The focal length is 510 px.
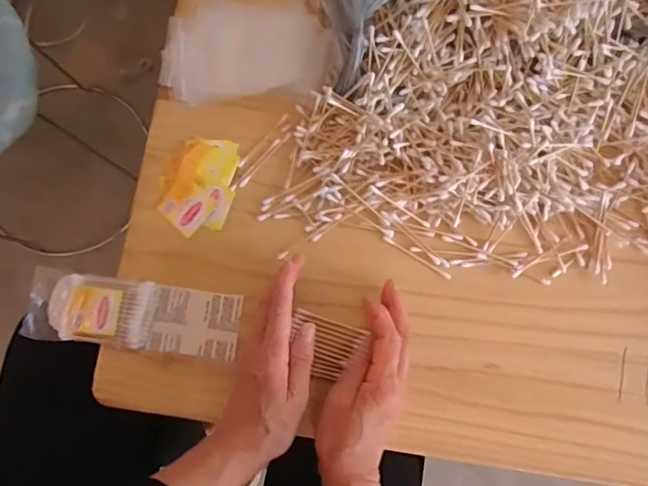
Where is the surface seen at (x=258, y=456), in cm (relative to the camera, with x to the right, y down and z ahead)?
(-4.9, 15.8, 38.4)

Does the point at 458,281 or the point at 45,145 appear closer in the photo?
the point at 458,281

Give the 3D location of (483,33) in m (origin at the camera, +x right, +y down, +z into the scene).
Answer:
(0.141, -0.185, 0.439)

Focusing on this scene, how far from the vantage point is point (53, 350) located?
2.345 ft

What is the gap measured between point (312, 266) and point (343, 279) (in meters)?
0.031

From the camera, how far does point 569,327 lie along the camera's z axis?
465 mm

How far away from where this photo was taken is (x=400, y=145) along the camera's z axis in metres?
0.450

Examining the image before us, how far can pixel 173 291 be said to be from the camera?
1.527 ft

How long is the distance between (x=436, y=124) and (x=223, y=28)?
8.77 inches

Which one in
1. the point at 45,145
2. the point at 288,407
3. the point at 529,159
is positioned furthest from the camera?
the point at 45,145

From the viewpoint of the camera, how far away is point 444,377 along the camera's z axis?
450 mm

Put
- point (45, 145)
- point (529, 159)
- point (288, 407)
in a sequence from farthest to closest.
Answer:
1. point (45, 145)
2. point (529, 159)
3. point (288, 407)

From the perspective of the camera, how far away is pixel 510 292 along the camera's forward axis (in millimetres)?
466

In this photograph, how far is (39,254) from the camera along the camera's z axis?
37.21 inches

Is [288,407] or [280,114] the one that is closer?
[288,407]

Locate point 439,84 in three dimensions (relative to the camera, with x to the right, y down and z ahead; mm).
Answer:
(106, -146, 459)

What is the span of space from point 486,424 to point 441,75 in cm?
31.1

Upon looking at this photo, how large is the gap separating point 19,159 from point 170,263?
60.6 centimetres

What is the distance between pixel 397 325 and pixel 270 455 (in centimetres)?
14.0

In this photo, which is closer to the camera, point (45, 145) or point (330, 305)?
point (330, 305)

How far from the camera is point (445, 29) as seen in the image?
1.482 feet

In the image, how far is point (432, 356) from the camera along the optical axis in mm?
450

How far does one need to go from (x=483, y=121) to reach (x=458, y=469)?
0.665 m
